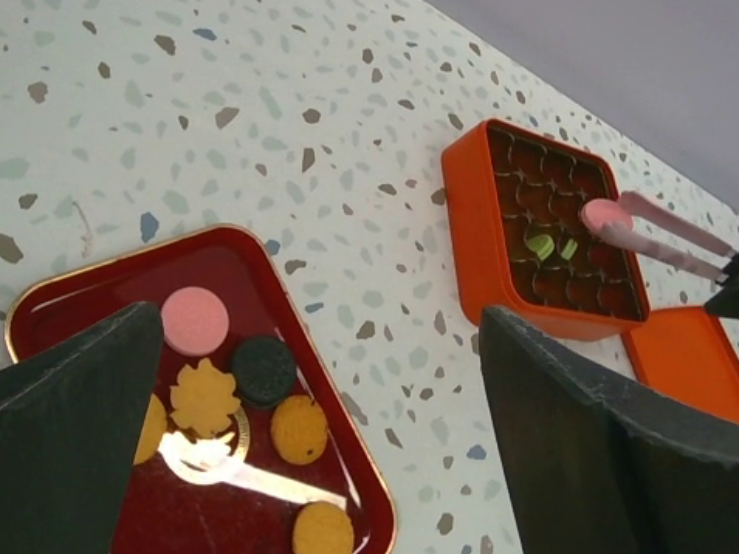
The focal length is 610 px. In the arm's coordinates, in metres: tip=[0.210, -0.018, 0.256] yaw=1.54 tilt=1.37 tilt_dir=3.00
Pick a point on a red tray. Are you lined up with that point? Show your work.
Red tray: pixel (185, 533)
Spot straight below the gripper: (116, 449)
Offset right in the image ≈ 0.044 m
Offset up in the image ≈ -0.042 m
Image right, in the arm's axes = (cos(yaw), sin(yaw)) = (cos(1.54), sin(1.54)) = (0.031, 1.000)
Image up, in the arm's axes = (-sin(yaw), cos(yaw)) = (-1.000, 0.031)
Move = offset right × image right + offset up × image up = 0.044 × (0.031, 1.000) + (-0.042) × (-1.000, 0.031) = (0.043, 0.043) m
New position = tip + move = (0.210, -0.018) + (0.043, 0.043) = (0.253, 0.025) m
Distance to move = √(0.043² + 0.043²) = 0.061 m
Lined up (within 0.02 m)? 0.061 ≥ 0.02, so no
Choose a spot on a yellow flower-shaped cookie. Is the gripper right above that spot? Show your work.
Yellow flower-shaped cookie: pixel (203, 400)
Spot straight below the gripper: (116, 449)
Offset right in the image ≈ 0.042 m
Offset up in the image ≈ 0.029 m
Image right, in the arm's axes = (cos(yaw), sin(yaw)) = (cos(1.54), sin(1.54)) = (0.031, 1.000)
Image up, in the arm's axes = (-sin(yaw), cos(yaw)) = (-1.000, 0.031)
Move = offset right × image right + offset up × image up = 0.042 × (0.031, 1.000) + 0.029 × (-1.000, 0.031) = (-0.028, 0.043) m
New position = tip + move = (0.210, -0.018) + (-0.028, 0.043) = (0.182, 0.025) m
Distance to move = √((-0.028)² + 0.043²) = 0.051 m
Lined up (within 0.02 m)? 0.051 ≥ 0.02, so no
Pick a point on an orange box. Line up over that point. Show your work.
Orange box: pixel (519, 184)
Spot straight below the gripper: (116, 449)
Offset right in the image ≈ 0.308 m
Offset up in the image ≈ 0.247 m
Image right, in the arm's axes = (cos(yaw), sin(yaw)) = (cos(1.54), sin(1.54)) = (0.031, 1.000)
Image up, in the arm's axes = (-sin(yaw), cos(yaw)) = (-1.000, 0.031)
Move = offset right × image right + offset up × image up = 0.308 × (0.031, 1.000) + 0.247 × (-1.000, 0.031) = (-0.237, 0.316) m
New position = tip + move = (0.210, -0.018) + (-0.237, 0.316) = (-0.027, 0.298) m
Distance to move = √((-0.237)² + 0.316²) = 0.395 m
Lined up already (within 0.02 m)? 0.395 ≥ 0.02, so no
